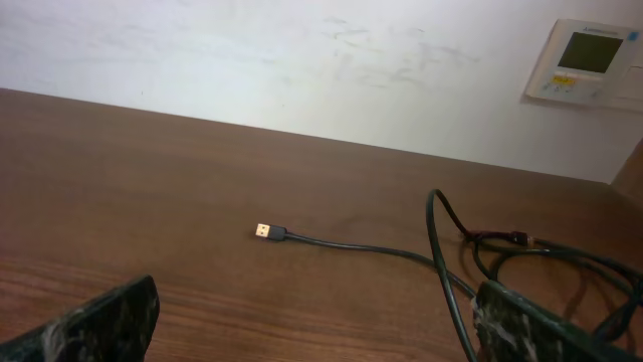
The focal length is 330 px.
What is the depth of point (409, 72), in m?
0.559
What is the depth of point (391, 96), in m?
0.580
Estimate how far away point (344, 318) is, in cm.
28.6
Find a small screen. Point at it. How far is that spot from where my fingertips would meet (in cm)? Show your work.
Where the fingertips would meet: pixel (317, 299), depth ≈ 9.5 cm
Small screen: pixel (590, 60), depth ≈ 52.0 cm
Forward = object depth − fingertip depth = 52.0 − 9.5 = 42.5 cm
Right of the fingertips ≈ 43.7 cm
Down from the fingertips ≈ -22.6 cm
Straight-line distance = √(forward² + right² + down²) = √(42.5² + 43.7² + (-22.6)²) = 65.0 cm
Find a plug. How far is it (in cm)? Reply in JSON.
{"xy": [263, 231], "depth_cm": 34.3}
